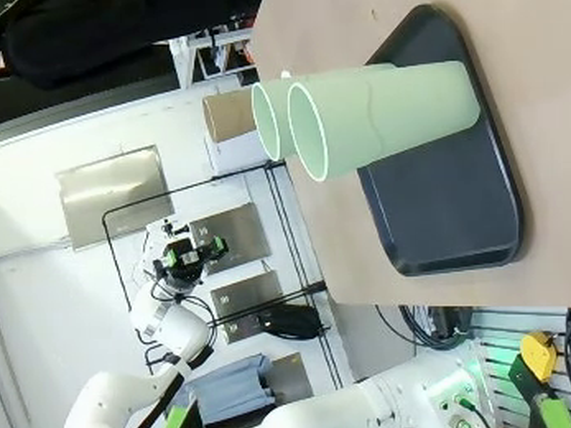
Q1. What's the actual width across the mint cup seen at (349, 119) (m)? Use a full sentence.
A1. A grasp on the mint cup seen at (349, 119) requires a jaw opening of about 0.072 meters.

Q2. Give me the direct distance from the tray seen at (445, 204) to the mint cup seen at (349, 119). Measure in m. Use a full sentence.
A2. The estimated distance from the mint cup seen at (349, 119) to the tray seen at (445, 204) is 0.215 meters.

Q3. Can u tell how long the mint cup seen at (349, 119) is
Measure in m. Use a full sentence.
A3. In the real world, the longest dimension of the mint cup seen at (349, 119) is about 0.167 meters.

